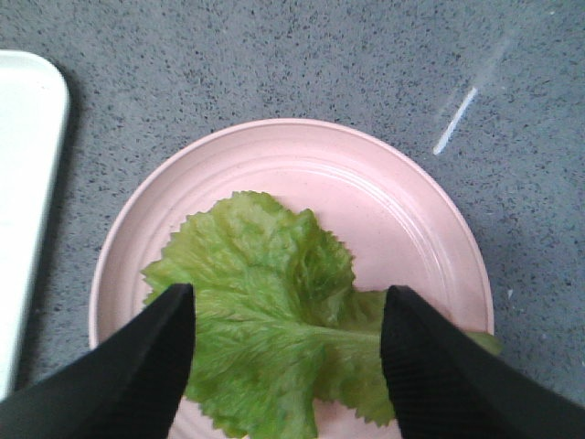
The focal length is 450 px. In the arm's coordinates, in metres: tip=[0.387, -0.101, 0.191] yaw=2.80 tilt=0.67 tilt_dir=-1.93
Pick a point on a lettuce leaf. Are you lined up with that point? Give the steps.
Lettuce leaf: at (289, 333)
Going straight down, the gripper lands at: (282, 332)
Gap right in the image ~ 0.003 m
Gap up in the image ~ 0.000 m
Image right, in the arm's axes = (cos(yaw), sin(yaw)) = (cos(2.80), sin(2.80)) = (-0.942, 0.335)
Image up, in the arm's axes = (-sin(yaw), cos(yaw)) = (-0.335, -0.942)
Move = gap right * image right + gap up * image up = 0.003 * (-0.942, 0.335) + 0.000 * (-0.335, -0.942) = (-0.003, 0.001) m
Goal = tip + move = (0.387, -0.101) + (-0.003, 0.001) = (0.384, -0.100) m
Distance to move = sqrt((-0.003)**2 + 0.001**2) = 0.003 m
Lined up (within 0.02 m)? 0.003 < 0.02, so yes
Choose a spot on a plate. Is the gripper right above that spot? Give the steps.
Plate: at (407, 235)
Going straight down, the gripper lands at: (282, 332)
Gap right in the image ~ 0.069 m
Gap up in the image ~ 0.054 m
Image right, in the arm's axes = (cos(yaw), sin(yaw)) = (cos(2.80), sin(2.80)) = (-0.942, 0.335)
Image up, in the arm's axes = (-sin(yaw), cos(yaw)) = (-0.335, -0.942)
Move = gap right * image right + gap up * image up = 0.069 * (-0.942, 0.335) + 0.054 * (-0.335, -0.942) = (-0.083, -0.028) m
Goal = tip + move = (0.387, -0.101) + (-0.083, -0.028) = (0.304, -0.129) m
Distance to move = sqrt((-0.083)**2 + (-0.028)**2) = 0.088 m
Lined up (within 0.02 m)? 0.088 >= 0.02, so no
